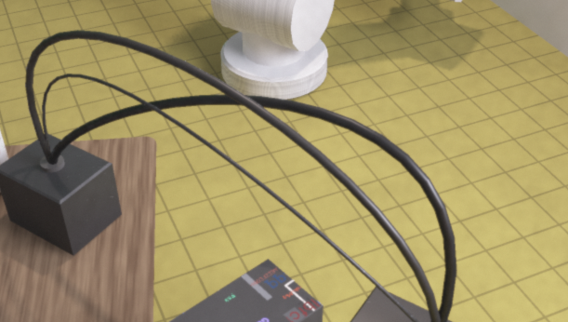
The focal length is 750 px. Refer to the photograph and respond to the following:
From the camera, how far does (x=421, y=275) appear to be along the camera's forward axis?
0.53 m

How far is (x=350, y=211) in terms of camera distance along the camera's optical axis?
0.81 metres

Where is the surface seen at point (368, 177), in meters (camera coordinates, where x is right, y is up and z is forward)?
(0.096, -0.019, 0.855)

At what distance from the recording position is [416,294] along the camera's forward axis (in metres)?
0.72

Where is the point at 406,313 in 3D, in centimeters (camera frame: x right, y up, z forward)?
(9.0, -11.1, 54.9)

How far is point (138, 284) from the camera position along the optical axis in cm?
72.8

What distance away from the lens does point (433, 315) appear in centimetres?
54.9

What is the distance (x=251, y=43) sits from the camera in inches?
37.77

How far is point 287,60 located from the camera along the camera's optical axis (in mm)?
966

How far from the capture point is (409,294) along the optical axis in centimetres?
72.2

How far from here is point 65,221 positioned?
724 mm

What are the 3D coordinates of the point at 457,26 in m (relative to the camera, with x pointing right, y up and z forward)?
(0.257, 0.199, 1.118)
